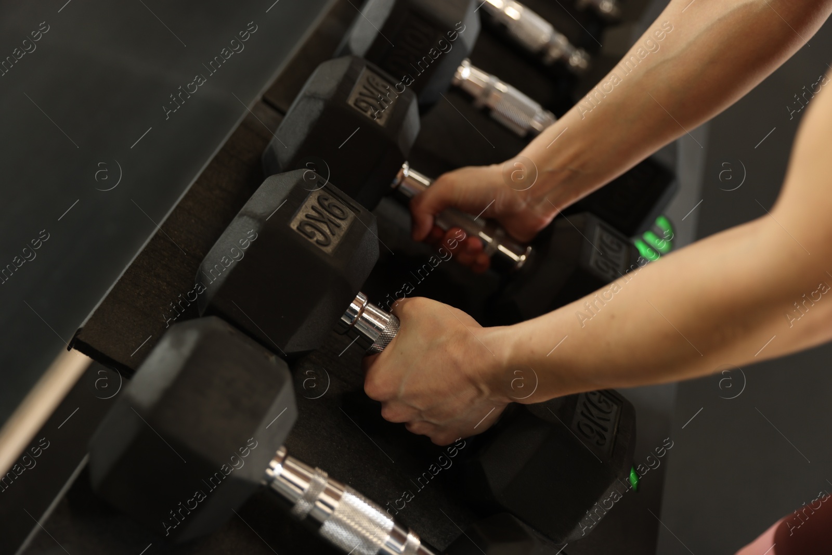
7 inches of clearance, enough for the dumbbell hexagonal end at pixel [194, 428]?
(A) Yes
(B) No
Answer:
A
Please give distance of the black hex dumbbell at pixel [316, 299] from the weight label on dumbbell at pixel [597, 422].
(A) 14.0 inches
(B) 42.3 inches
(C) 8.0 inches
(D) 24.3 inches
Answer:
C
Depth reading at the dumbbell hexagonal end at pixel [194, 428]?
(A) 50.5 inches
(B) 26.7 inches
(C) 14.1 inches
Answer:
C
